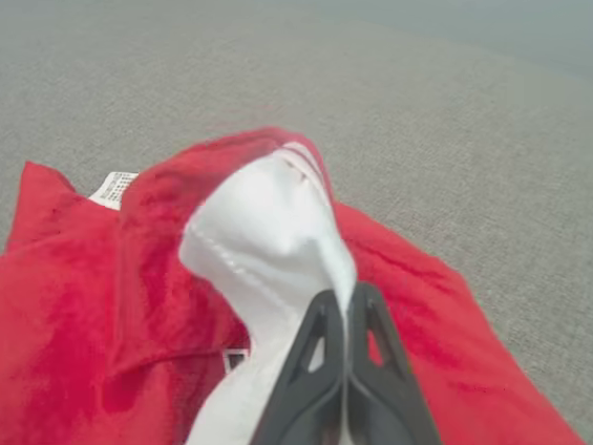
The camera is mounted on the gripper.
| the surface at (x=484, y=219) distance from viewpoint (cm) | 23.9 |
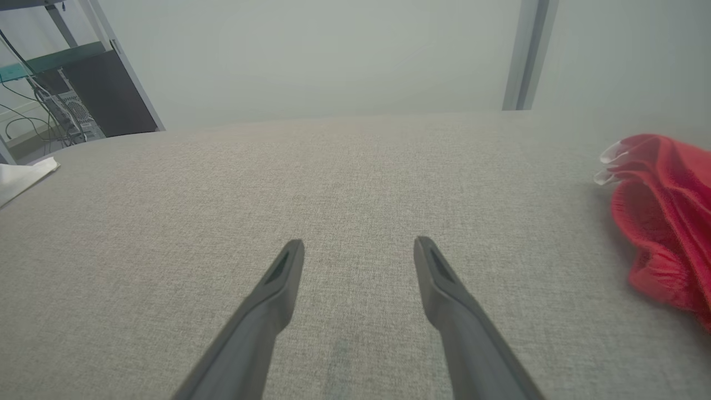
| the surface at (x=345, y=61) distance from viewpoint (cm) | 63.7 |
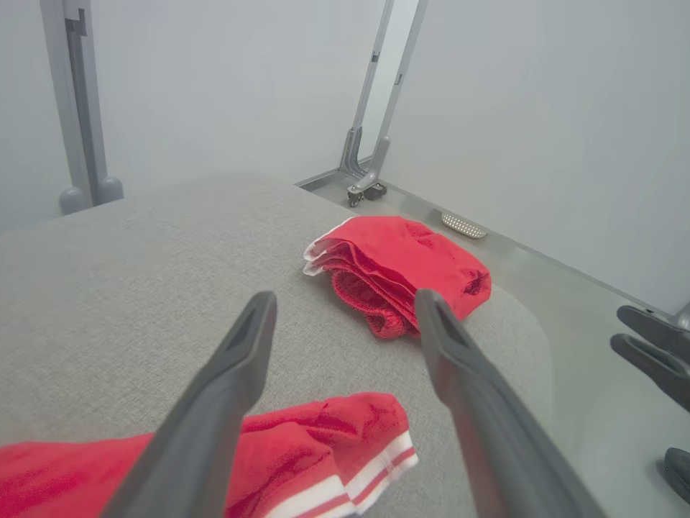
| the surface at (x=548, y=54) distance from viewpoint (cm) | 90.9 |
